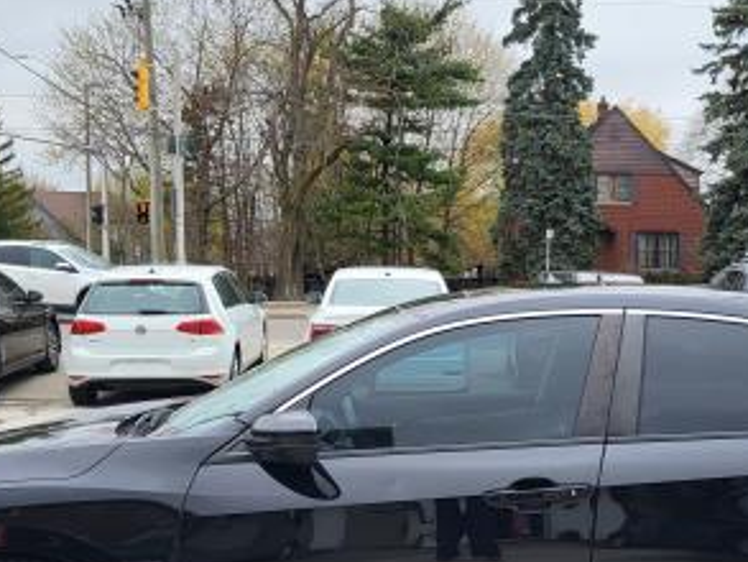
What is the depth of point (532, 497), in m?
3.295
